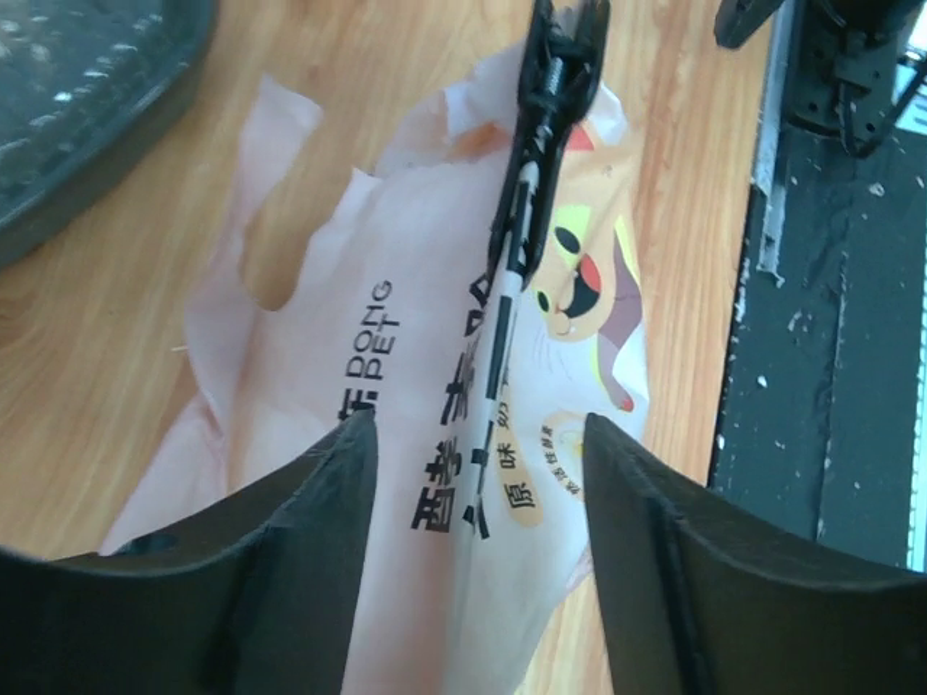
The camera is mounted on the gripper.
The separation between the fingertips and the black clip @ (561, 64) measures 104 mm.
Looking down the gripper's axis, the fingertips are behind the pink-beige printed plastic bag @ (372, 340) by 40 mm.
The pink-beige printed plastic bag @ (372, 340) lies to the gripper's left.
